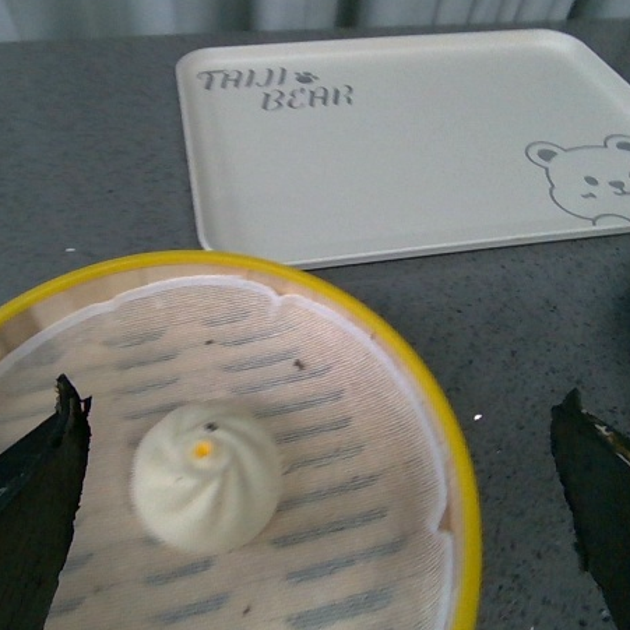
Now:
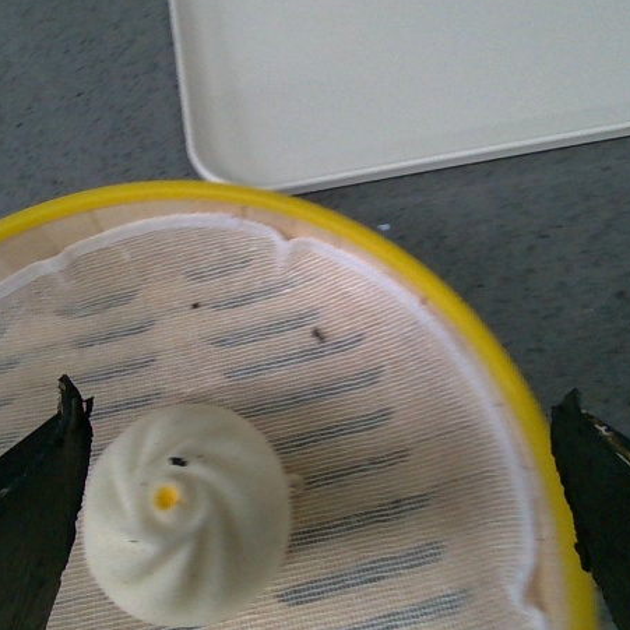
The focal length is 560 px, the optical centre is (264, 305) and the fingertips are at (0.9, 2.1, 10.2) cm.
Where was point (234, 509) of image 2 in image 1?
[246, 464]
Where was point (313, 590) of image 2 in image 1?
[296, 536]
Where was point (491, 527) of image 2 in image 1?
[420, 492]
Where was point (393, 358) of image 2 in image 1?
[352, 380]
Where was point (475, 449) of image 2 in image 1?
[409, 439]
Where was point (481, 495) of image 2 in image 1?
[413, 471]
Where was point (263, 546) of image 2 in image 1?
[264, 493]
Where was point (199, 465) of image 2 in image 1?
[224, 431]
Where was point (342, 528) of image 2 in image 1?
[316, 495]
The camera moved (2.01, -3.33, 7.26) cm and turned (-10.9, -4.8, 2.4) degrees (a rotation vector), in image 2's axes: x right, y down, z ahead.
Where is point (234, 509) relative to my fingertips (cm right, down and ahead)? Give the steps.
Same point in image 1: (246, 464)
Lens distortion: small
Without the rotation = (246, 464) rotated by (10.9, 4.8, -2.4) degrees = (297, 353)
Parallax in y = 353 - 509 = -156 px
Pixels from centre = 353 - 305 = 48 px
Depth = (focal length * move down - pixels from centre * move ahead) / parallax = (560 * (-3.33) - 48 * 7.26) / (-156) = (-1864.8 - 348.48) / (-156) = -2213.28 / (-156) = 14.2 cm
Right of the camera = (x - centre x) * depth / focal length = (234 - 264) * 14.2 / 560 = -0.8 cm
Down from the camera = (y - centre y) * depth / focal length = (509 - 305) * 14.2 / 560 = 5.2 cm
From the fingertips = (right, down, depth) - fingertips = (-0.8, 5.2, 14.2) - (0.9, 2.1, 10.2) = (-1.7, 3.1, 4.0) cm
Is that point where the fingertips would close? no
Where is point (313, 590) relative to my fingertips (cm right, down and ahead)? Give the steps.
Same point in image 1: (296, 536)
Lens distortion: small
Without the rotation = (296, 536) rotated by (10.9, 4.8, -2.4) degrees = (347, 418)
Parallax in y = 418 - 590 = -172 px
Pixels from centre = 418 - 305 = 113 px
Depth = (focal length * move down - pixels from centre * move ahead) / parallax = (560 * (-3.33) - 113 * 7.26) / (-172) = (-1864.8 - 820.38) / (-172) = -2685.18 / (-172) = 15.6 cm
Right of the camera = (x - centre x) * depth / focal length = (313 - 264) * 15.6 / 560 = 1.4 cm
Down from the camera = (y - centre y) * depth / focal length = (590 - 305) * 15.6 / 560 = 7.9 cm
From the fingertips = (right, down, depth) - fingertips = (1.4, 7.9, 15.6) - (0.9, 2.1, 10.2) = (0.5, 5.8, 5.4) cm
Is that point where the fingertips would close? no
